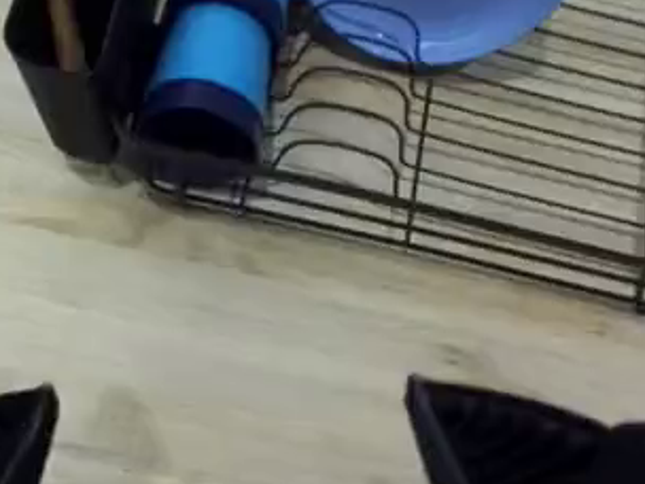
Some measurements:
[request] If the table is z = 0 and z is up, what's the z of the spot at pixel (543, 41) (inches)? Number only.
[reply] 0.0
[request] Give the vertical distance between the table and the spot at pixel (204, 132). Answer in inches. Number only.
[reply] 1.8
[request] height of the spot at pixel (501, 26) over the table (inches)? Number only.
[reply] 2.0
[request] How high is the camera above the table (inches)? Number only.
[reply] 18.4
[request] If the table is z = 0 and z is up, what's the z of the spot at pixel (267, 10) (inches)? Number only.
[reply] 3.2
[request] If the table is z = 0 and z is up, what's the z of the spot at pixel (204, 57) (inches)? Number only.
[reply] 3.6
